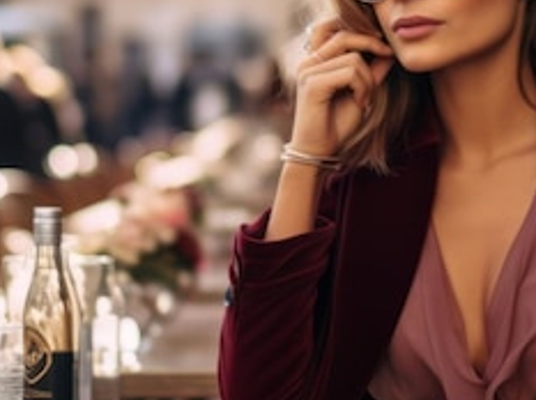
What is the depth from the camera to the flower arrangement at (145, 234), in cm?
405.1
